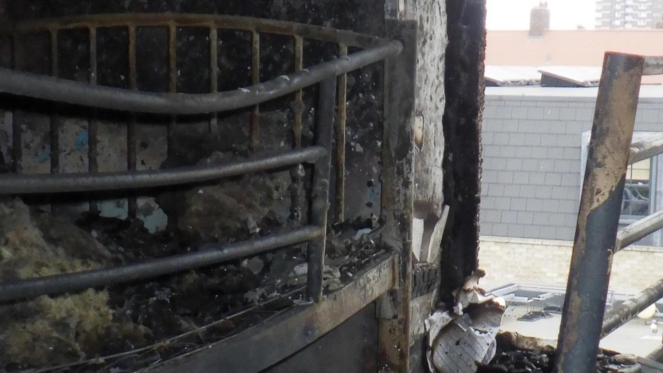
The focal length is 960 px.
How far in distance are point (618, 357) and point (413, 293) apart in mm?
713

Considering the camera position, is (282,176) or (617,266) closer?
(282,176)

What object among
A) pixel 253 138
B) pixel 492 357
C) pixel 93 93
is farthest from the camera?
pixel 492 357

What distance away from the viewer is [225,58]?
2788mm

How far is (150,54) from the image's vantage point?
2829 millimetres

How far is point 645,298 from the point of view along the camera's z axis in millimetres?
2251

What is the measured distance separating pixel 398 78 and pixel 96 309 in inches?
39.0

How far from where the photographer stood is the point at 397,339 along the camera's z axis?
103 inches

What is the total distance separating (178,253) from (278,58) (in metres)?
1.09

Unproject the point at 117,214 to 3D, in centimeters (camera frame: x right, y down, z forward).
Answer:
(-64, 8, 286)

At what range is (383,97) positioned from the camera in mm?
2550

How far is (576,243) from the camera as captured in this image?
2007mm

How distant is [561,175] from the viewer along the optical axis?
10201mm

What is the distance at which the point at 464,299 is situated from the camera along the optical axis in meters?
3.60

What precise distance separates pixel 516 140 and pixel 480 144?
22.8 feet

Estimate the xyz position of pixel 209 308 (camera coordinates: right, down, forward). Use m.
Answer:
(-0.28, 0.28, 2.17)

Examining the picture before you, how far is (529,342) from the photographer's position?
11.9ft

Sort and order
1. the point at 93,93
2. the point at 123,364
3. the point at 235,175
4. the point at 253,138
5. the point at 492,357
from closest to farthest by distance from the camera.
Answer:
the point at 93,93
the point at 123,364
the point at 235,175
the point at 253,138
the point at 492,357

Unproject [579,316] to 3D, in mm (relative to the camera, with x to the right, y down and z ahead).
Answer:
(513, 270, 1992)

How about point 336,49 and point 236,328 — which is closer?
point 236,328

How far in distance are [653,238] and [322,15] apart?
813 cm

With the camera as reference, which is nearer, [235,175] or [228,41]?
[235,175]

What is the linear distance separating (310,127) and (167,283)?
66 cm
